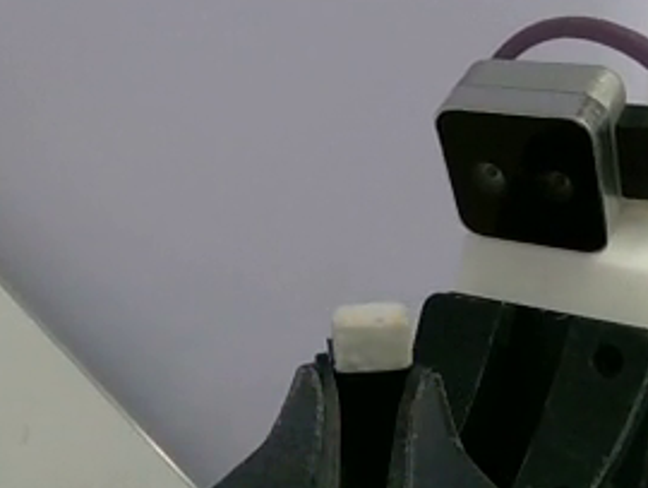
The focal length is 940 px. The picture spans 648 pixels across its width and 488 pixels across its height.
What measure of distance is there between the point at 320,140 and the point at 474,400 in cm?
64.3

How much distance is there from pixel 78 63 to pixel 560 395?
2.521 ft

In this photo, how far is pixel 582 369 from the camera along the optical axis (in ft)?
0.646

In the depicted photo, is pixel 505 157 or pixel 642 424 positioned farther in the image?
pixel 505 157

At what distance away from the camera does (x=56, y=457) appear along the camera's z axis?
72.7cm

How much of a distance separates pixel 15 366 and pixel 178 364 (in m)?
0.158

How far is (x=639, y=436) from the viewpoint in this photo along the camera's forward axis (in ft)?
0.624

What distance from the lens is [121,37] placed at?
2.870ft

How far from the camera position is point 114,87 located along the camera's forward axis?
88.1 cm

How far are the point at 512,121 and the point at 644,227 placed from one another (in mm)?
43

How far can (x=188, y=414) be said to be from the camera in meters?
0.891

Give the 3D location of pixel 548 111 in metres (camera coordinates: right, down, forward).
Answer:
(0.051, -0.030, 0.210)

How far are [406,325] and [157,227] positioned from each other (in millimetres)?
761

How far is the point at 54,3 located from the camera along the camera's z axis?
888mm

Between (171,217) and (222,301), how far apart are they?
0.089 metres

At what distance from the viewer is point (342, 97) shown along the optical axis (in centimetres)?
82.8

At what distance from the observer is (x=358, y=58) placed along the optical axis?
821mm

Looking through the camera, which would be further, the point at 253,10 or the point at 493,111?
the point at 253,10

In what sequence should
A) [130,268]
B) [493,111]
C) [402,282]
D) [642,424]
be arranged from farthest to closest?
[130,268] > [402,282] > [493,111] > [642,424]

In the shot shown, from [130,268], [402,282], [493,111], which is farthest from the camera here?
[130,268]

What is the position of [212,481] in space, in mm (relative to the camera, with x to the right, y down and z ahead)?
(-103, 224, 891)

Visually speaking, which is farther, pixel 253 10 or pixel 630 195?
pixel 253 10

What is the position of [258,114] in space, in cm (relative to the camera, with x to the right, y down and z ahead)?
(-5.6, -11.4, 84.8)
